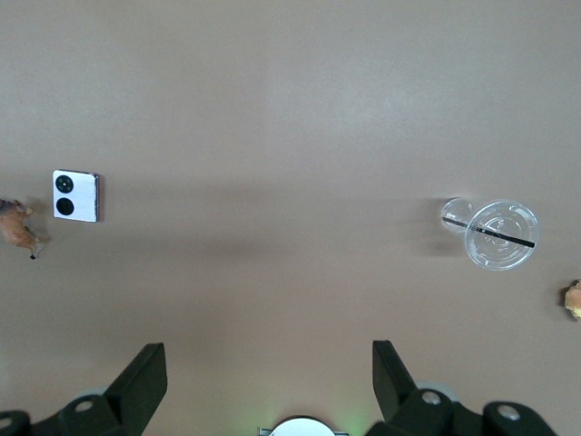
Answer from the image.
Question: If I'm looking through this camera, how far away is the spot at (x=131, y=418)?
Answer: Approx. 12 cm

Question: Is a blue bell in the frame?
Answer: No

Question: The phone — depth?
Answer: Approx. 60 cm

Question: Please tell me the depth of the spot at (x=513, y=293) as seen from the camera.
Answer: Approx. 63 cm

